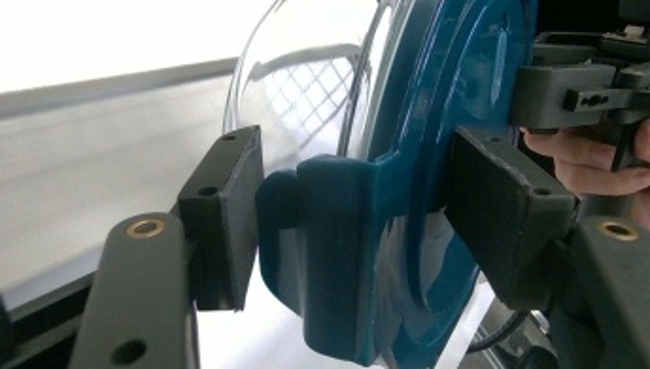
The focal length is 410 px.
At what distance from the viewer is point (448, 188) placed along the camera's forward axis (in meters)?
0.118

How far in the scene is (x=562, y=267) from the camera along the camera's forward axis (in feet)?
0.251

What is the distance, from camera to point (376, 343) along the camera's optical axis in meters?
0.105

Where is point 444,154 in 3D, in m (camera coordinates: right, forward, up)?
(0.032, 0.109, 0.008)

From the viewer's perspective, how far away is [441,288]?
0.481 feet

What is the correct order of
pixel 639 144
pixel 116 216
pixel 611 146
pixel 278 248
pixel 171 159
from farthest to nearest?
pixel 171 159, pixel 116 216, pixel 611 146, pixel 639 144, pixel 278 248

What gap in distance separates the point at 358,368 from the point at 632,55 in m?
0.325

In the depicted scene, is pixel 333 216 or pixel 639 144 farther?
pixel 639 144

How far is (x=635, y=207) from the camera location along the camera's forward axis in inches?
9.76

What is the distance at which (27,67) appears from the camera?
32.4 centimetres

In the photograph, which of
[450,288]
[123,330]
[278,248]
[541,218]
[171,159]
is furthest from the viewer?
[171,159]

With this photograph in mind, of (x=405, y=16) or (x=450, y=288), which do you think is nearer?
(x=405, y=16)

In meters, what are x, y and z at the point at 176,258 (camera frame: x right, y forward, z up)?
(-0.024, 0.068, -0.012)

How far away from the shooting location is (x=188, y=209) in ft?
0.261

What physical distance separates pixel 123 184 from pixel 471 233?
297mm

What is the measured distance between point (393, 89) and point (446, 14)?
0.021 metres

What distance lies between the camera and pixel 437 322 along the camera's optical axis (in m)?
0.154

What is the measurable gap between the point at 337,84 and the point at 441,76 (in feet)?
0.100

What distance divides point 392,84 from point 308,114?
0.038 meters

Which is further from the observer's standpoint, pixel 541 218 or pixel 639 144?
pixel 639 144

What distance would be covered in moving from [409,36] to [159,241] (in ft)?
0.219

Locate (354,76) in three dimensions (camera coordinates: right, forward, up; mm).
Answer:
(7, 98, 26)

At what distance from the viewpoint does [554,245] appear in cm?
7.9
